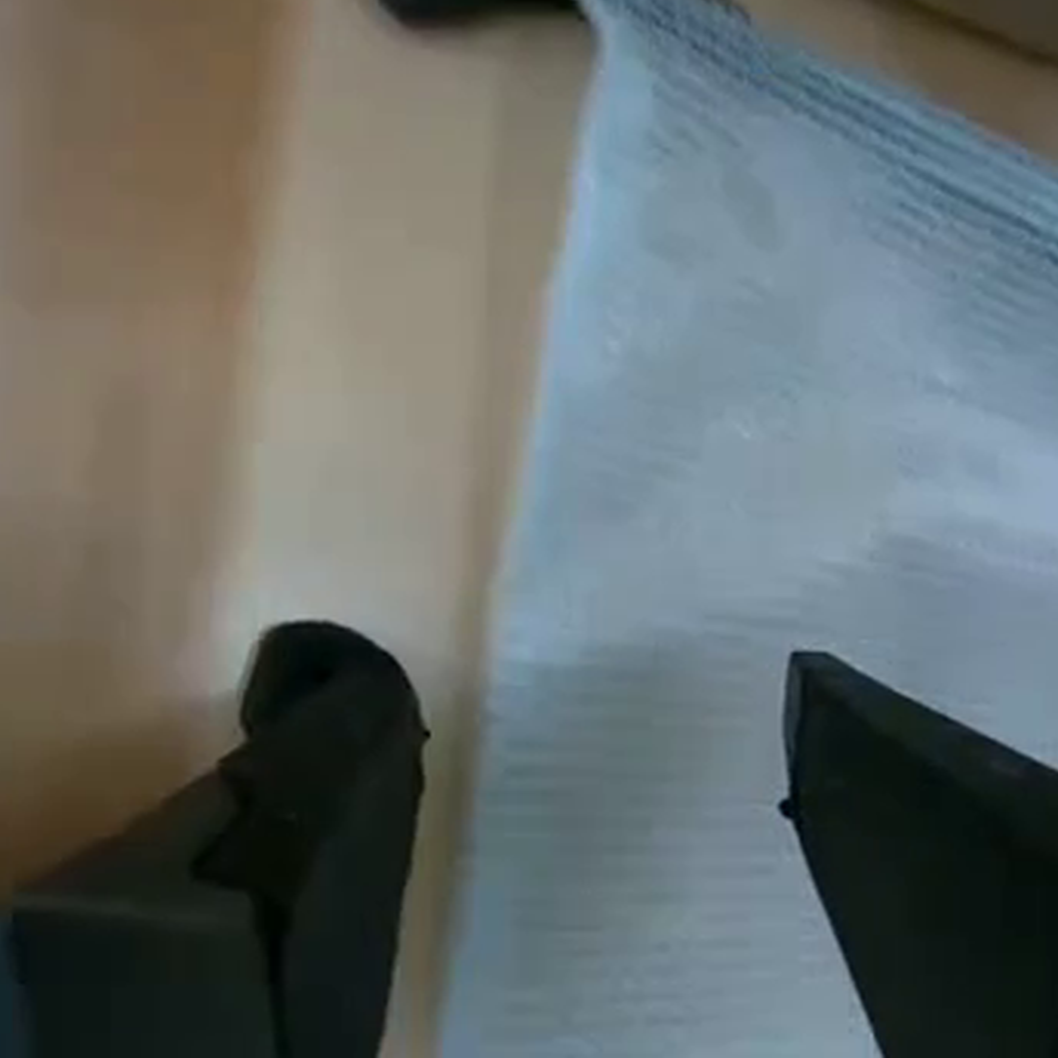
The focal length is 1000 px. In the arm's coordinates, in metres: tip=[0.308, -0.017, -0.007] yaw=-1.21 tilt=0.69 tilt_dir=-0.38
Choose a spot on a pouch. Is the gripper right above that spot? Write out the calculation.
Pouch: pixel (755, 628)
Spot straight below the gripper: (582, 686)
Gap right in the picture ≈ 0.026 m
Gap up in the picture ≈ 0.007 m
Picture right, in the arm's axes = (cos(yaw), sin(yaw)) = (cos(-1.21), sin(-1.21)) = (0.353, -0.936)
Picture up, in the arm's axes = (-sin(yaw), cos(yaw)) = (0.936, 0.353)
Move = gap right × picture right + gap up × picture up = 0.026 × (0.353, -0.936) + 0.007 × (0.936, 0.353) = (0.016, -0.022) m
Goal = tip + move = (0.308, -0.017) + (0.016, -0.022) = (0.324, -0.039) m
Distance to move = √(0.016² + (-0.022)²) = 0.027 m
Lined up (within 0.02 m)? 0.027 ≥ 0.02, so no
